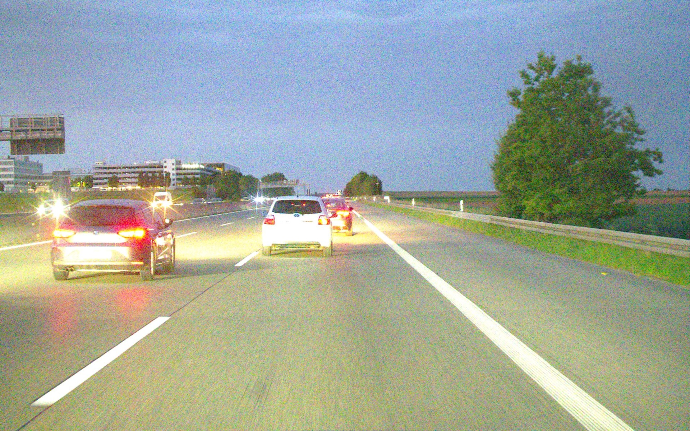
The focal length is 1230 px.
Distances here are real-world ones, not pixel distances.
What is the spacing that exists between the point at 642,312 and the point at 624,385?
658 cm

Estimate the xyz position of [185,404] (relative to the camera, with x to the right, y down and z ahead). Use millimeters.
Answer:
(-1141, 1400, 8953)

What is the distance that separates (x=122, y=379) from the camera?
10.2 meters

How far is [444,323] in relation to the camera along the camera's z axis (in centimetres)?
1478

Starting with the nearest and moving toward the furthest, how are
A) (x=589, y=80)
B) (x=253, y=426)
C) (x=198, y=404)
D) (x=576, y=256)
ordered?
(x=253, y=426)
(x=198, y=404)
(x=576, y=256)
(x=589, y=80)

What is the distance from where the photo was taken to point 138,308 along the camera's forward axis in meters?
16.5

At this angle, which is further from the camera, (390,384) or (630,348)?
(630,348)

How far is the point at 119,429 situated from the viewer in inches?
316

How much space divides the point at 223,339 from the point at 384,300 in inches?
214

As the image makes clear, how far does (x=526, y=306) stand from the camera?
55.9 ft

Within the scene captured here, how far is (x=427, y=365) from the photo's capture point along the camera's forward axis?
11.1 m

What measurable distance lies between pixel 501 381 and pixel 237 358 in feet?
8.87

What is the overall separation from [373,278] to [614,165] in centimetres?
3084

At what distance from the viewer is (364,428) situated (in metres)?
8.15

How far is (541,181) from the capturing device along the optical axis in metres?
54.7

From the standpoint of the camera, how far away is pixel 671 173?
5431 centimetres

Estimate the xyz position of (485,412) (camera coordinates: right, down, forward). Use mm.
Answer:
(1018, 1420, 8756)

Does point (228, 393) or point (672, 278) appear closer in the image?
point (228, 393)

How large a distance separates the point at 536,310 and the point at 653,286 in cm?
511

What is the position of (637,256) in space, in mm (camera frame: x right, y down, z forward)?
(6066, 937, 25349)

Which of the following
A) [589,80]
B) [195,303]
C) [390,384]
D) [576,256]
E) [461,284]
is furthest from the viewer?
[589,80]

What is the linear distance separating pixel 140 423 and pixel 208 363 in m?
2.92

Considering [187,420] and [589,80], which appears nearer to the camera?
[187,420]
